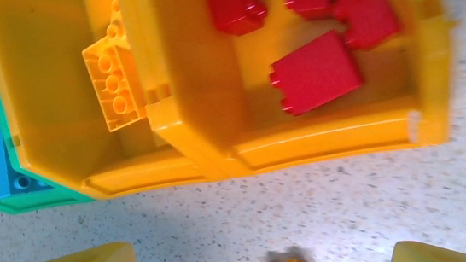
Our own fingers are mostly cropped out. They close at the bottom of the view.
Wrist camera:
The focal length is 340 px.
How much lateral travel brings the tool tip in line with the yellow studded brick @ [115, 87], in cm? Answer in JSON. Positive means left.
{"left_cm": 11}

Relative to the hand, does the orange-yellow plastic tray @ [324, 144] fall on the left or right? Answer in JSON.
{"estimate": "right"}

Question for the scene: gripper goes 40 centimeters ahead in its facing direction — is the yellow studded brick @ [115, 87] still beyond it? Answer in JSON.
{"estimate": false}

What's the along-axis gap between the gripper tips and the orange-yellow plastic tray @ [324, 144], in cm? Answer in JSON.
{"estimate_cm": 8}

